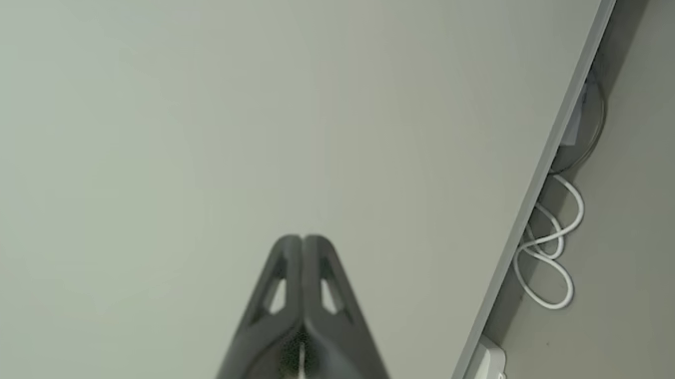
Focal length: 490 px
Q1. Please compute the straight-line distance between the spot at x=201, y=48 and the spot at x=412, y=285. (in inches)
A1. ~18.8 inches

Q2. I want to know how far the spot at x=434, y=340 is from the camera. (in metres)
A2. ~0.844 metres

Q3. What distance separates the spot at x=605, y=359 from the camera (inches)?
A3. ~25.7 inches

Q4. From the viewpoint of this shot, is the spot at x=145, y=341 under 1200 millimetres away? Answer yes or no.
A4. yes

